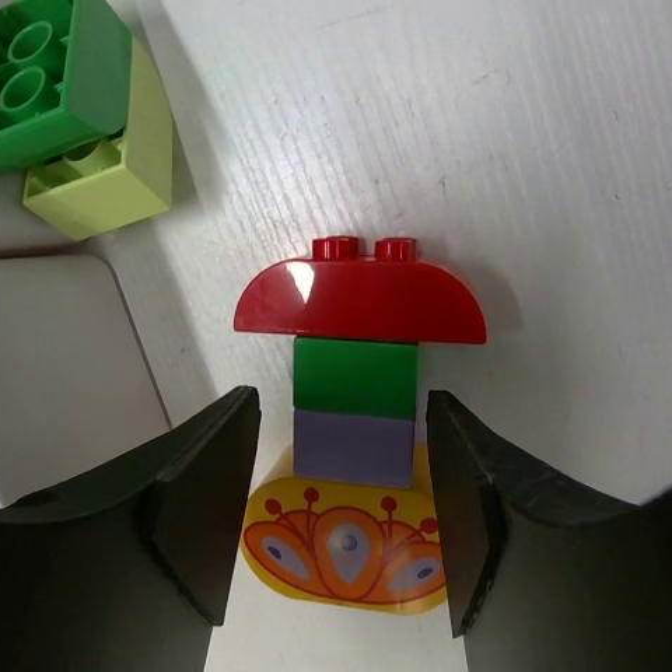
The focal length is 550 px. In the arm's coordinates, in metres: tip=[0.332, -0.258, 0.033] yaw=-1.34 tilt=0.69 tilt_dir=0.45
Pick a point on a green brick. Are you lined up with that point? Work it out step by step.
Green brick: pixel (340, 377)
Spot straight below the gripper: (340, 403)
Offset right in the image ≈ 0.002 m
Offset up in the image ≈ 0.010 m
Image right, in the arm's axes = (cos(yaw), sin(yaw)) = (cos(-1.34), sin(-1.34)) = (0.229, -0.973)
Image up, in the arm's axes = (-sin(yaw), cos(yaw)) = (0.973, 0.229)
Move = offset right · image right + offset up · image up = 0.002 · (0.229, -0.973) + 0.010 · (0.973, 0.229) = (0.010, 0.000) m
Target = tip + move = (0.332, -0.258) + (0.010, 0.000) = (0.342, -0.258) m
Distance to move = √(0.010² + 0.000²) = 0.010 m
Lined up (within 0.02 m)? 0.010 < 0.02, so yes
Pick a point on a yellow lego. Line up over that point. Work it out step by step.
Yellow lego: pixel (111, 182)
Spot straight below the gripper: (340, 403)
Offset right in the image ≈ -0.056 m
Offset up in the image ≈ 0.058 m
Image right, in the arm's axes = (cos(yaw), sin(yaw)) = (cos(-1.34), sin(-1.34)) = (0.229, -0.973)
Image up, in the arm's axes = (-sin(yaw), cos(yaw)) = (0.973, 0.229)
Move = offset right · image right + offset up · image up = -0.056 · (0.229, -0.973) + 0.058 · (0.973, 0.229) = (0.044, 0.068) m
Target = tip + move = (0.332, -0.258) + (0.044, 0.068) = (0.376, -0.190) m
Distance to move = √(0.044² + 0.068²) = 0.081 m
Lined up to begin with (within 0.02 m)? 0.081 ≥ 0.02, so no
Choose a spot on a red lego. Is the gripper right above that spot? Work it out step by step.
Red lego: pixel (340, 293)
Spot straight below the gripper: (340, 403)
Offset right in the image ≈ 0.002 m
Offset up in the image ≈ 0.031 m
Image right, in the arm's axes = (cos(yaw), sin(yaw)) = (cos(-1.34), sin(-1.34)) = (0.229, -0.973)
Image up, in the arm's axes = (-sin(yaw), cos(yaw)) = (0.973, 0.229)
Move = offset right · image right + offset up · image up = 0.002 · (0.229, -0.973) + 0.031 · (0.973, 0.229) = (0.031, 0.005) m
Target = tip + move = (0.332, -0.258) + (0.031, 0.005) = (0.363, -0.253) m
Distance to move = √(0.031² + 0.005²) = 0.031 m
Lined up (within 0.02 m)? 0.031 ≥ 0.02, so no
